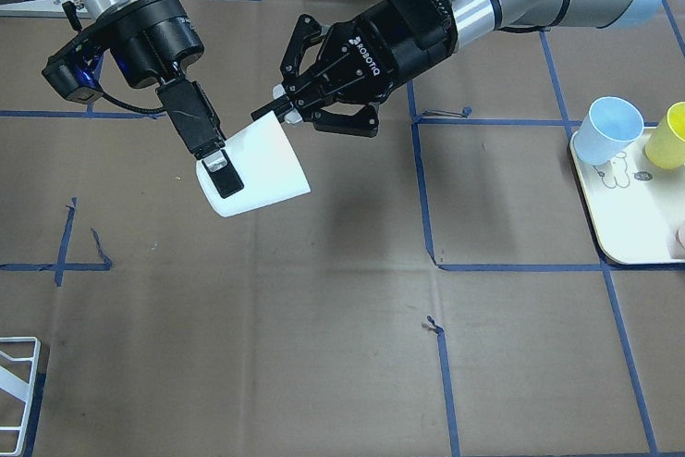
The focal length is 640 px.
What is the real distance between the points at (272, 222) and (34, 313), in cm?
32.2
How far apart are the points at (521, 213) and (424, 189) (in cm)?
13.9
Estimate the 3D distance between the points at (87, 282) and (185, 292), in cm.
12.8
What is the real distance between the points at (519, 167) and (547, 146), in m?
0.065
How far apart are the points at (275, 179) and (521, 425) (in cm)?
46.2
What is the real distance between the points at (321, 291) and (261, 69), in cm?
37.6
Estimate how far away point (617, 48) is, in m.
1.082
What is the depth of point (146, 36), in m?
0.537
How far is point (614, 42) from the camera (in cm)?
108.8
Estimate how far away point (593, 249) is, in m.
0.888
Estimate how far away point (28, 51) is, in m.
1.003
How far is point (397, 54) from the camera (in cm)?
55.3
